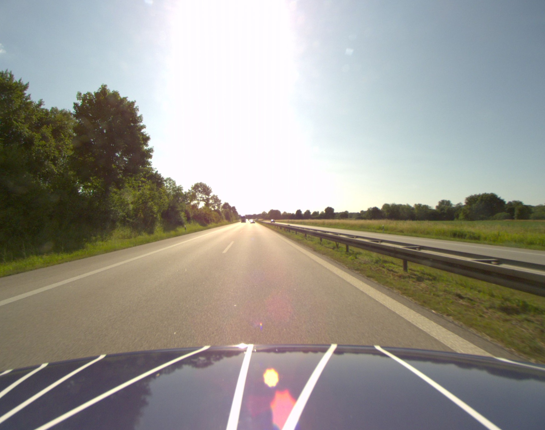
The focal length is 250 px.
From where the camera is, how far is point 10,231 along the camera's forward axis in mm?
10877

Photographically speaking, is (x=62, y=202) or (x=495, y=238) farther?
(x=495, y=238)

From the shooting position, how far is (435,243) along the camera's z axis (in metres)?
19.4

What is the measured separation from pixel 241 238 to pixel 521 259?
1632 cm

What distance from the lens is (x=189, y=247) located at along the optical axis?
15005 millimetres

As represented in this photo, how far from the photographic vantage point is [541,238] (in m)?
20.1

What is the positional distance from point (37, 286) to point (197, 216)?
50.9 m

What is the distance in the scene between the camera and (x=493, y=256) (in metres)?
12.6

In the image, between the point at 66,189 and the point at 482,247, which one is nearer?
the point at 66,189

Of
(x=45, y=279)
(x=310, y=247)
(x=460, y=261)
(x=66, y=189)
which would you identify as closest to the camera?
(x=45, y=279)

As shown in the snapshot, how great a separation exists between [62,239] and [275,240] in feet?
45.7

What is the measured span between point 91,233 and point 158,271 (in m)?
13.9

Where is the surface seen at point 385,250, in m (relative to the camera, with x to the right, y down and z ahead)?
(3.61, 1.17, 8.38)

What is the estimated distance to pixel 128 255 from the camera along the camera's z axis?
11.6 meters

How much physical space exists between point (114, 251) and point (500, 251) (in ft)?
70.5

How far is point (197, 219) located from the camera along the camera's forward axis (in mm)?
56493

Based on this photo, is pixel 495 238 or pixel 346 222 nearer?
pixel 495 238

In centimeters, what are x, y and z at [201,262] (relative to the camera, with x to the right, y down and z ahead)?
(-290, 189, 956)

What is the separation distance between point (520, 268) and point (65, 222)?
2325cm

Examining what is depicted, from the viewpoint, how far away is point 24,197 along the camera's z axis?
481 inches

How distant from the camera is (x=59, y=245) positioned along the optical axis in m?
13.4

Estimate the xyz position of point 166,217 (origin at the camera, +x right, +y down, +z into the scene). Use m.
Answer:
(-16.19, 0.39, 35.76)

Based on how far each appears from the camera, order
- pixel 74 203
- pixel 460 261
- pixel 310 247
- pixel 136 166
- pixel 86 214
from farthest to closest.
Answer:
pixel 136 166 > pixel 86 214 > pixel 74 203 > pixel 310 247 > pixel 460 261
